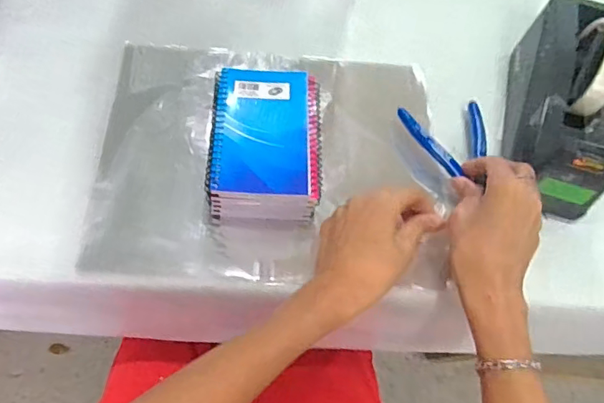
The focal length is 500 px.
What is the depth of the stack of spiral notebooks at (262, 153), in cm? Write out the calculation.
Edges: (262, 70), (262, 220)
Actual size ≈ 13.9 cm
Size in pixels = 220 - 70 = 150 px
Distance from the camera = focal length * actual size / size in pixels = 500 * 13.9 / 150 = 46.3 cm
